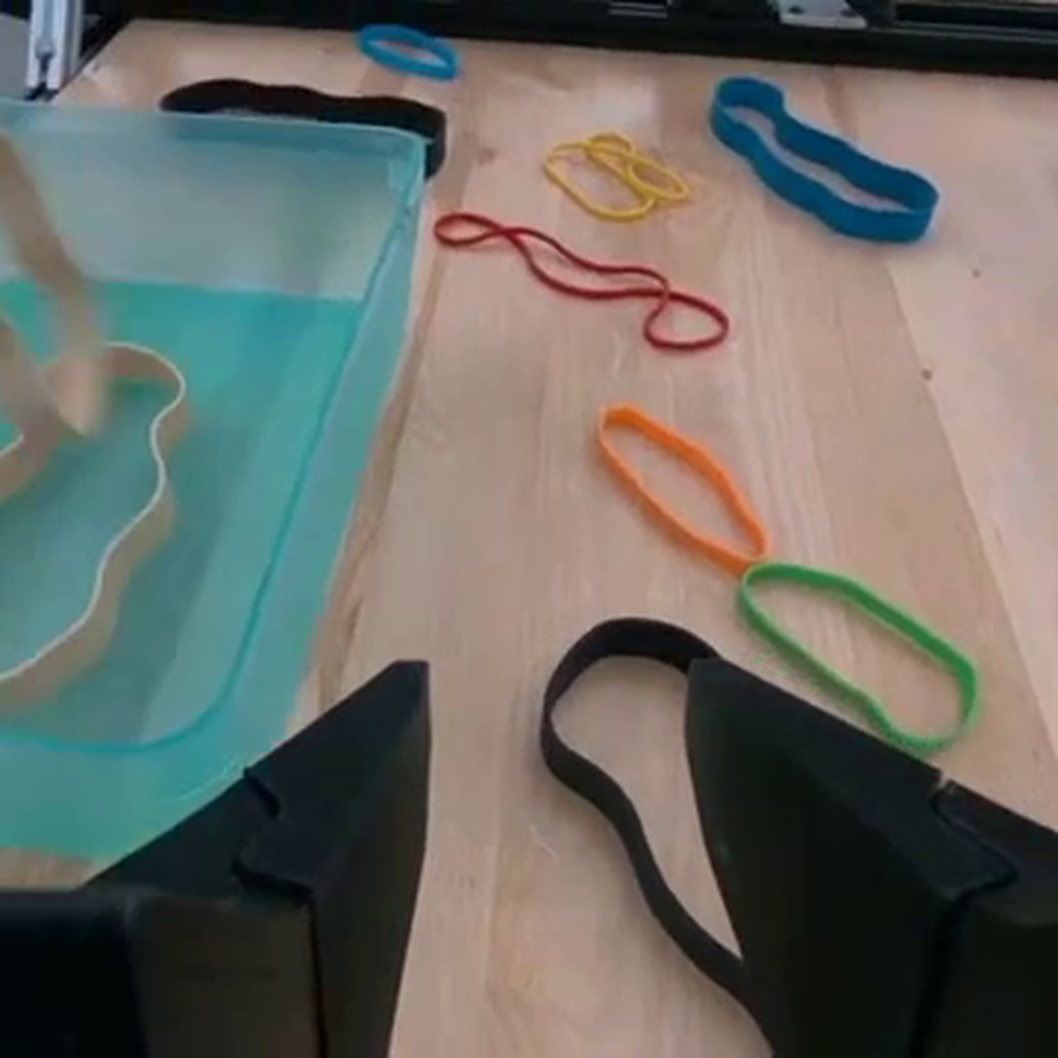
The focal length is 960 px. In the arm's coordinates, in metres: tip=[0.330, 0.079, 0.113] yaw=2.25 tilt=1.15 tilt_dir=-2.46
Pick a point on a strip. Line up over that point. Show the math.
Strip: at (865, 221)
Spot straight below the gripper: (517, 1046)
Gap right in the image ≈ 0.166 m
Gap up in the image ≈ 0.328 m
Image right, in the arm's axes = (cos(yaw), sin(yaw)) = (cos(2.25), sin(2.25)) = (-0.628, 0.778)
Image up, in the arm's axes = (-sin(yaw), cos(yaw)) = (-0.778, -0.628)
Move = gap right × image right + gap up × image up = 0.166 × (-0.628, 0.778) + 0.328 × (-0.778, -0.628) = (-0.359, -0.077) m
New position = tip + move = (0.330, 0.079) + (-0.359, -0.077) = (-0.029, 0.002) m
Distance to move = √((-0.359)² + (-0.077)²) = 0.367 m
Lined up before the move (within 0.02 m)? 0.367 ≥ 0.02, so no
